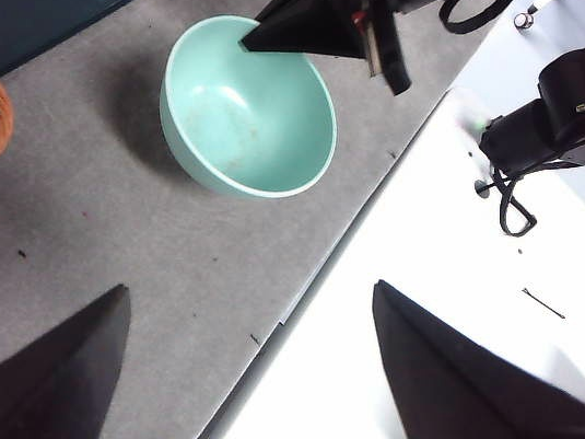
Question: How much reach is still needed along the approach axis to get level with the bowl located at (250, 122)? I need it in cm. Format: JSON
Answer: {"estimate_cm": 26}

